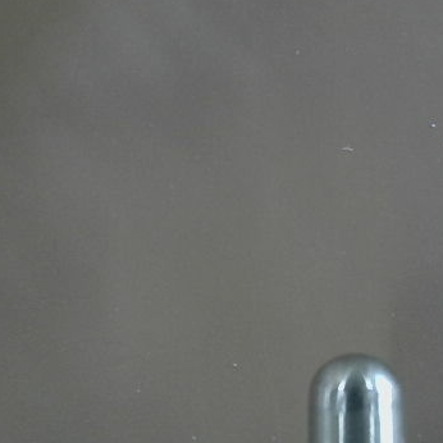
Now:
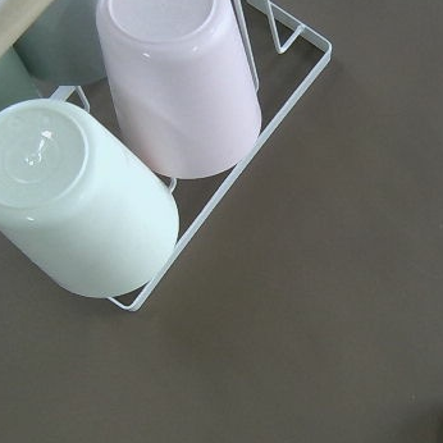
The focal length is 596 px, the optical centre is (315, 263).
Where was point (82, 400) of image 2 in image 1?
out of view
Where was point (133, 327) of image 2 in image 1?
out of view
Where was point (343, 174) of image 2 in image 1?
out of view
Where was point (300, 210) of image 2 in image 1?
[47, 36]
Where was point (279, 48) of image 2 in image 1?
out of view
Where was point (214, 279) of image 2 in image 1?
out of view
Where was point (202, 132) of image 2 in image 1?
out of view
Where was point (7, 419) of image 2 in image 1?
out of view
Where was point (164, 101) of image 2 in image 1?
out of view
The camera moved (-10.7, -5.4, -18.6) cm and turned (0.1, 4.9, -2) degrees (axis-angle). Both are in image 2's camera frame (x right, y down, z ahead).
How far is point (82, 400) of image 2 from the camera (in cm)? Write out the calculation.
Match in image 1: out of view, so can't triangulate
Estimated depth ≈ 37.1 cm
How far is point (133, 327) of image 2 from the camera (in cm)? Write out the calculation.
Match in image 1: out of view, so can't triangulate
Estimated depth ≈ 38.2 cm
